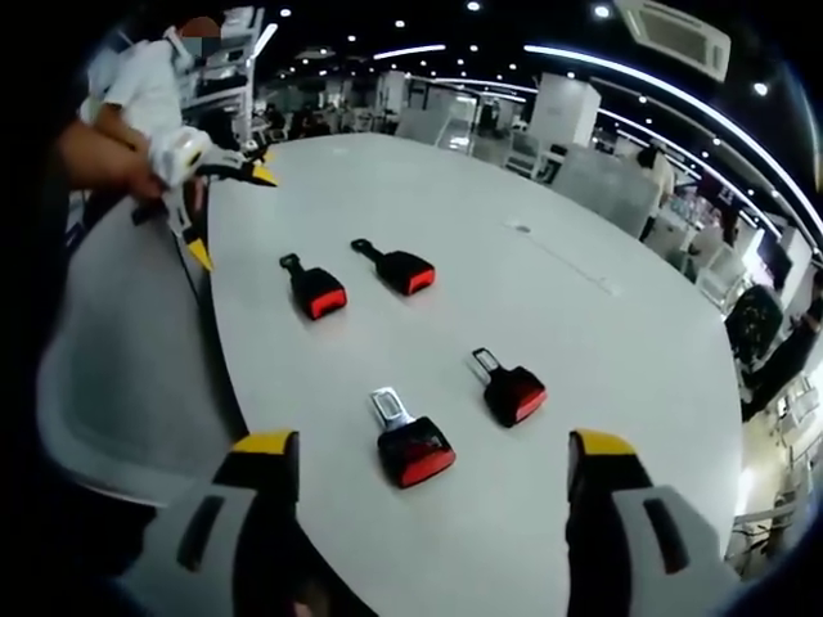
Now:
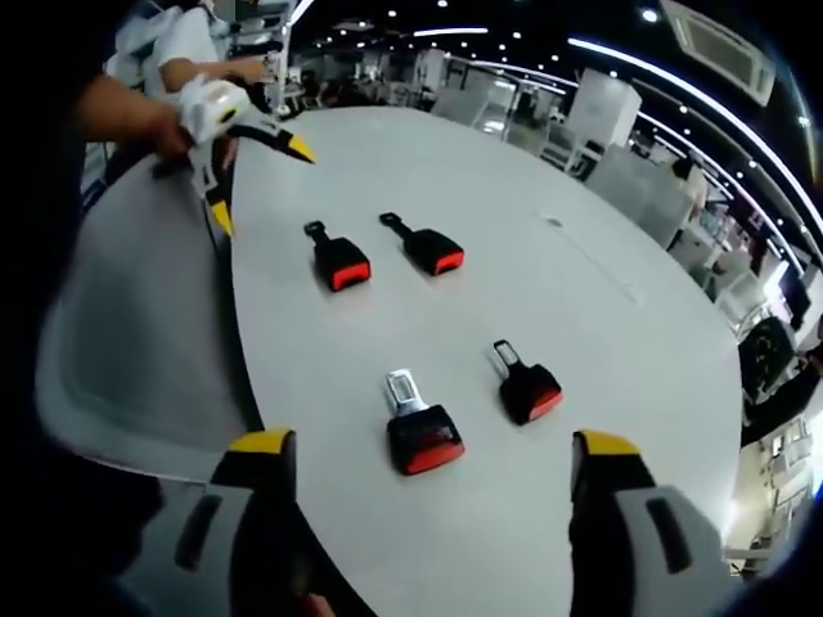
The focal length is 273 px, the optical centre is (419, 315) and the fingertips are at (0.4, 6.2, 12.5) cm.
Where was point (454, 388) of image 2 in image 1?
[439, 399]
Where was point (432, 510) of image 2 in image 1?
[428, 519]
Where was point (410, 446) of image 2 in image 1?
[402, 459]
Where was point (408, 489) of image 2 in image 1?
[404, 500]
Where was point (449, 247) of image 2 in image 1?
[420, 266]
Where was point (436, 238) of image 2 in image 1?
[407, 258]
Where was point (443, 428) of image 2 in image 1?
[431, 438]
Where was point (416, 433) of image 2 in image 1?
[405, 445]
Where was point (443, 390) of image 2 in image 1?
[428, 402]
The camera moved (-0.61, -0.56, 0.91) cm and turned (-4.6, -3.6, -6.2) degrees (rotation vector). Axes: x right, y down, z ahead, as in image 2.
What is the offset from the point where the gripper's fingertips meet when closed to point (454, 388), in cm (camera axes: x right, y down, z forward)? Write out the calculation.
Match in image 1: (439, 399)
Lens distortion: small
Without the rotation = (439, 399) rotated by (4.6, 3.6, 6.2) degrees = (448, 379)
Disparity in y = 379 - 388 = -9 px, too small to triangulate
Estimated depth ≈ 24.1 cm
Right of the camera ≈ 3.2 cm
Down from the camera ≈ 6.7 cm
Offset = (right, down, depth) - fingertips = (3.2, 6.7, 24.1) - (0.4, 6.2, 12.5) = (2.8, 0.5, 11.6) cm
Between the fingers? no
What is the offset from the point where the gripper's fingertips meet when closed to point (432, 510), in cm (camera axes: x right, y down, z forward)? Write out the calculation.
Match in image 1: (428, 519)
Lens distortion: too large to triangulate
Estimated depth ≈ 16.7 cm
Right of the camera ≈ 1.0 cm
Down from the camera ≈ 14.8 cm
Offset = (right, down, depth) - fingertips = (1.0, 14.8, 16.7) - (0.4, 6.2, 12.5) = (0.6, 8.6, 4.2) cm
Between the fingers? no
